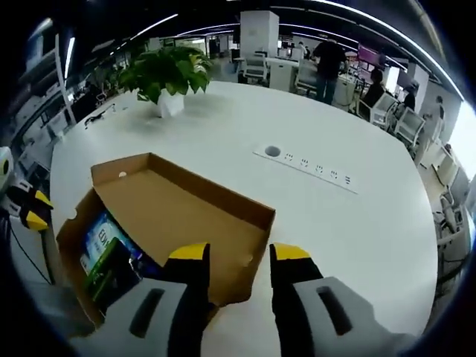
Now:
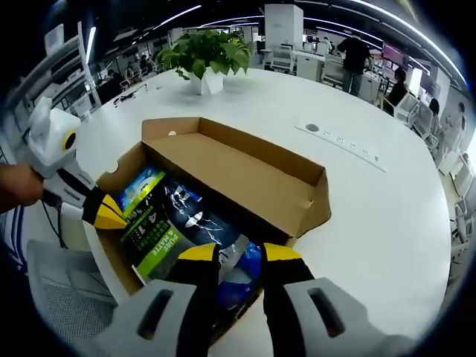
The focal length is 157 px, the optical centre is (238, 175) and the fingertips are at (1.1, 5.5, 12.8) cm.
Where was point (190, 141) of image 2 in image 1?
[140, 181]
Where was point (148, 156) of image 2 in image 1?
[101, 201]
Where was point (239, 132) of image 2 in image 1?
[185, 172]
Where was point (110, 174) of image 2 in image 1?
[71, 220]
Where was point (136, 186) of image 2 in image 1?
[95, 230]
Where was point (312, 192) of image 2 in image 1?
[260, 239]
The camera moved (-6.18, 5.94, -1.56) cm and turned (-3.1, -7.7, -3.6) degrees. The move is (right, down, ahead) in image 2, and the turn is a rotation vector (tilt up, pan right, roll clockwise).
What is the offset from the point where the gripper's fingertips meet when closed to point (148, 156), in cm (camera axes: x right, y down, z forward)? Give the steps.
Same point in image 1: (101, 201)
Lens distortion: too large to triangulate
Depth ≈ 26.8 cm
Right of the camera ≈ -17.5 cm
Down from the camera ≈ -3.8 cm
From the fingertips = (right, down, depth) - fingertips = (-17.5, -3.8, 26.8) - (1.1, 5.5, 12.8) = (-18.6, -9.3, 14.0) cm
Between the fingers? no
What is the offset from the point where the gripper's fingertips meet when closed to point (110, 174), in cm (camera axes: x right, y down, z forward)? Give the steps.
Same point in image 1: (71, 220)
Lens distortion: too large to triangulate
Depth ≈ 21.2 cm
Right of the camera ≈ -23.0 cm
Down from the camera ≈ -0.3 cm
From the fingertips = (right, down, depth) - fingertips = (-23.0, -0.3, 21.2) - (1.1, 5.5, 12.8) = (-24.1, -5.8, 8.4) cm
Between the fingers? no
